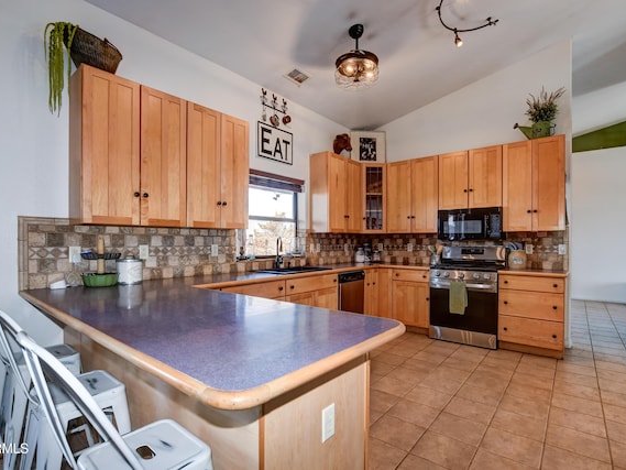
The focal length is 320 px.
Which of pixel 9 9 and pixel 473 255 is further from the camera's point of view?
pixel 473 255

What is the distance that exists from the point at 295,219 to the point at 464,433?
9.50 ft

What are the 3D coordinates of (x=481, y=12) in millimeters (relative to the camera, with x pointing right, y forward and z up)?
(1563, 3078, 2070)

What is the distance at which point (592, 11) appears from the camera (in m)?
3.33

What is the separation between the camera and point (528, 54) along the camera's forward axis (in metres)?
4.02

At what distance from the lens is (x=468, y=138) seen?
4492 mm

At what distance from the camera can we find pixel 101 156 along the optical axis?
6.78ft

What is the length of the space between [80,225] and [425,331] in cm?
396

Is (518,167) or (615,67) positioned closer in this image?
(518,167)

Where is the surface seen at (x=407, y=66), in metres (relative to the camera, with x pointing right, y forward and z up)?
(1.07, 3.72, 1.91)

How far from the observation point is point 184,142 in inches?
99.5

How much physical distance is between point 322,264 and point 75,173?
3.09 metres

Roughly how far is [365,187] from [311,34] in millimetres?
2349

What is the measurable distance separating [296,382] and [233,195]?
2.35 m

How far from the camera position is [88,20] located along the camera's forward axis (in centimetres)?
228

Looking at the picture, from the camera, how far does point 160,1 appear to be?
233 cm

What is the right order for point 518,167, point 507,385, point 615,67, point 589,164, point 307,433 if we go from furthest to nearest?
point 589,164, point 615,67, point 518,167, point 507,385, point 307,433

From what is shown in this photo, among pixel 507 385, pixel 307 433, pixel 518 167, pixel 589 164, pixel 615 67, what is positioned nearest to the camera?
pixel 307 433

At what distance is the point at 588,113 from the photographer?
6.21m

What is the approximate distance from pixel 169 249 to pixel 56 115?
48.7 inches

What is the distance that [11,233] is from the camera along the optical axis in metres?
1.98

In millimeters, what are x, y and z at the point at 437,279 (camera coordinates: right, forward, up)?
(1538, 4083, -548)

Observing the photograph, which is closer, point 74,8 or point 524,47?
point 74,8
